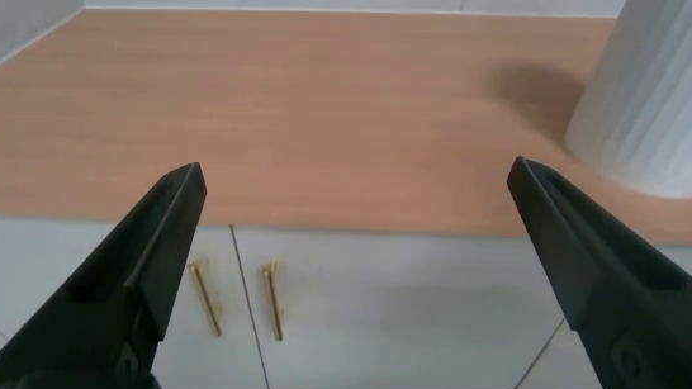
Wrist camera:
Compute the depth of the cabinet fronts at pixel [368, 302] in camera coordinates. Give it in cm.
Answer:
Depth: 53.1 centimeters.
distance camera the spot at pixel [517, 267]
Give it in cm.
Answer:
Its depth is about 47.0 centimeters.
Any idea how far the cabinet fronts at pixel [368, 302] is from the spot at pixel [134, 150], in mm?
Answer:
The distance is about 343 millimeters.
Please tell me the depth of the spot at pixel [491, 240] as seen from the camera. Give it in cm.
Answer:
That's 43.0 centimeters.
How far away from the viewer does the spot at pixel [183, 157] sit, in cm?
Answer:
I'd say 47.6 centimeters.
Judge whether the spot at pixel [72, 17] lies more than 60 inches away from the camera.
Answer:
Nope.
